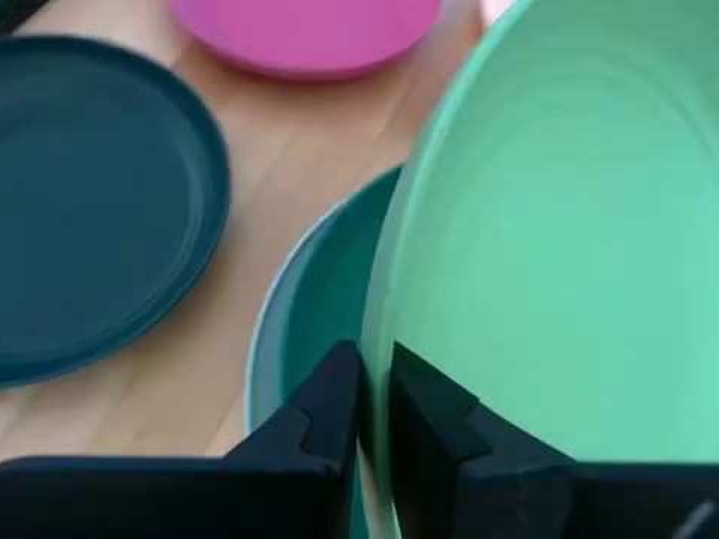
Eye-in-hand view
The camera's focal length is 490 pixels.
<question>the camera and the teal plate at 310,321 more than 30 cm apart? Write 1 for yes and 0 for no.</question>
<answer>0</answer>
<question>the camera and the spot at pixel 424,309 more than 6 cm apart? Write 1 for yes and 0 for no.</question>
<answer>1</answer>
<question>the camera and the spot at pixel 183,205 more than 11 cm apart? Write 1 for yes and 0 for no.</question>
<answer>1</answer>
